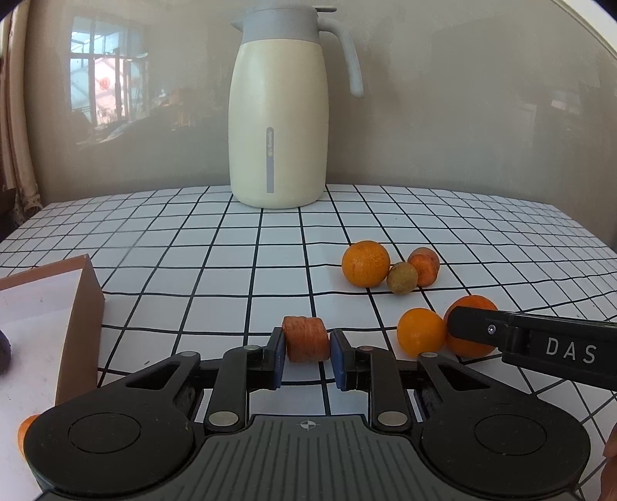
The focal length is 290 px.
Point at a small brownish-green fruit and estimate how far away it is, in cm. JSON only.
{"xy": [402, 278], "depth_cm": 21.1}
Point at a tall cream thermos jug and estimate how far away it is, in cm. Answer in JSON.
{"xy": [278, 115], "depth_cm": 29.1}
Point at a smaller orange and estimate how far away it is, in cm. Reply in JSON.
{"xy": [420, 331], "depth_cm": 15.8}
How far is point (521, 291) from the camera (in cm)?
22.9
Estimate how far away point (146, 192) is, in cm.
41.3
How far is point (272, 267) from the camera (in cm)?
25.0
